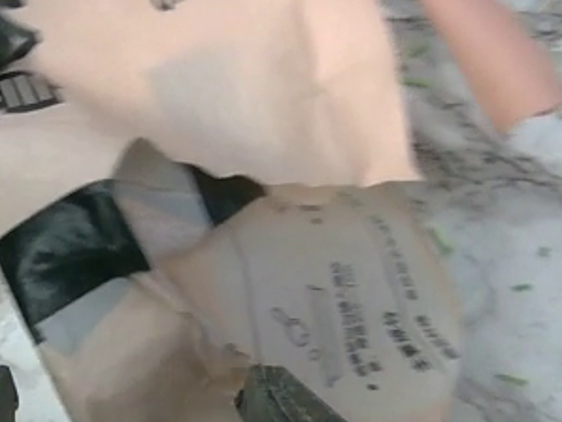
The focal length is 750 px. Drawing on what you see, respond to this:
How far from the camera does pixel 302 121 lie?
17.1 centimetres

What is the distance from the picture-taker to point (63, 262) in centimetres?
13.3

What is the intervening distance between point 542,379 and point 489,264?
1.67 inches

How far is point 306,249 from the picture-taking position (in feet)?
0.598

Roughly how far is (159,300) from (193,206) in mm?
27

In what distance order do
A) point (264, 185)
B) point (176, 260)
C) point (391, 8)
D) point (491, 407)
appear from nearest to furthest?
point (176, 260) < point (264, 185) < point (491, 407) < point (391, 8)

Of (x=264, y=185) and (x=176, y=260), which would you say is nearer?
(x=176, y=260)

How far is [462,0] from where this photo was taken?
0.166 m

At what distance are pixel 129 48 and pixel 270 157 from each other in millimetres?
40

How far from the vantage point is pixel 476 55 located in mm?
165

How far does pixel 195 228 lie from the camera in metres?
0.158

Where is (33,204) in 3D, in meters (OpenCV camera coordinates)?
(-0.045, -0.001, 0.131)

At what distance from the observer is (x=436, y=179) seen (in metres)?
0.285

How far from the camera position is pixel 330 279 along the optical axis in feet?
0.607

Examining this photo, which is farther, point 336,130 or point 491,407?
point 491,407

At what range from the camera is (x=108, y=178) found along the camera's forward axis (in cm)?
13.3

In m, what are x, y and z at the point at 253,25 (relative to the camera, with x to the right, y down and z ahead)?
(-0.007, -0.041, 0.172)

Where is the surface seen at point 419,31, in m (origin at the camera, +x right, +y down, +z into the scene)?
(0.051, -0.067, 0.300)

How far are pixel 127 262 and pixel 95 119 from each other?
0.031 meters

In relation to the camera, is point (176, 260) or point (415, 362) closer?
point (176, 260)

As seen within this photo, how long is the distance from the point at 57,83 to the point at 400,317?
102 millimetres

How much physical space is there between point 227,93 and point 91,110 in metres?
0.032

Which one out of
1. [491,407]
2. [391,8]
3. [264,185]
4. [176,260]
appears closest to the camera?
[176,260]
